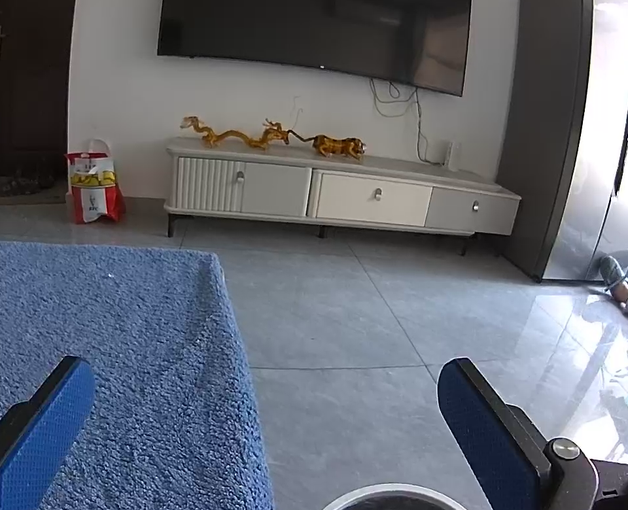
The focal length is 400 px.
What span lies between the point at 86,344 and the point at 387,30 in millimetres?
1961

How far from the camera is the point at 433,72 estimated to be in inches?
74.63

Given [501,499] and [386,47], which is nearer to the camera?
[501,499]

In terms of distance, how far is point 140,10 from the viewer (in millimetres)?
1549

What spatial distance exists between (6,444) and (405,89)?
2173 mm

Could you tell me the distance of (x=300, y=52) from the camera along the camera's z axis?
5.726 ft

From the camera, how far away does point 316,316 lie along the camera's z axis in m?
1.335

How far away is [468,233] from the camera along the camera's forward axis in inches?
80.05

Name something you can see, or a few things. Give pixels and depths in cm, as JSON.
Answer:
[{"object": "dark liner", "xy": [396, 501], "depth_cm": 46.4}, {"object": "low white media cabinet", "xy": [343, 191], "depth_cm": 181.2}, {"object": "dark brown entrance door", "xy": [26, 47], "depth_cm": 194.1}, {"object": "tall grey refrigerator", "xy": [585, 119], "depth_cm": 154.7}, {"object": "grey floor tiles", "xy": [389, 354], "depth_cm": 118.9}]

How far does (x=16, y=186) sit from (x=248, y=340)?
190.3cm

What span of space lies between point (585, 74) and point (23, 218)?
9.480 feet

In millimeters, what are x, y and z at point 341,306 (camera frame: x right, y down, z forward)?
(100, 181, 1426)

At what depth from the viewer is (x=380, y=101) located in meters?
1.960

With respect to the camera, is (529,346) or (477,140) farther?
(477,140)

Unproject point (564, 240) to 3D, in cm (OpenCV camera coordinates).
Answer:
(129.3, -6.2, 179.5)

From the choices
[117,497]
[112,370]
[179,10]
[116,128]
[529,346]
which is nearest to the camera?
[117,497]

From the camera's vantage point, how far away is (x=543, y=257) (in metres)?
1.848

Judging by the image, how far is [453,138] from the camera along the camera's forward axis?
6.944 ft
